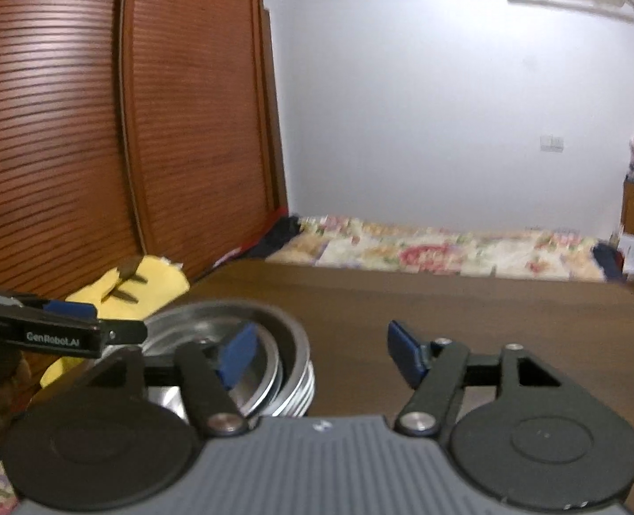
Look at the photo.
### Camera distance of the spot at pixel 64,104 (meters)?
About 0.578 m from the camera.

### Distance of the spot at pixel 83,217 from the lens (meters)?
I'd estimate 0.700 m.

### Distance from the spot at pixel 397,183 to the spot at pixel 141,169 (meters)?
About 1.669 m.

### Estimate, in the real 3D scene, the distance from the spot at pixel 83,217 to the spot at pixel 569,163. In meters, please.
Close to 2.395 m.

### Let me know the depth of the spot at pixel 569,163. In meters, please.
Approximately 1.528 m.

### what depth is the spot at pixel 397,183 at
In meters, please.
The depth is 2.104 m.

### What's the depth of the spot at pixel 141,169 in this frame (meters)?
I'd estimate 0.827 m.

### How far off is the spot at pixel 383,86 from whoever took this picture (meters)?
Maybe 1.895 m.

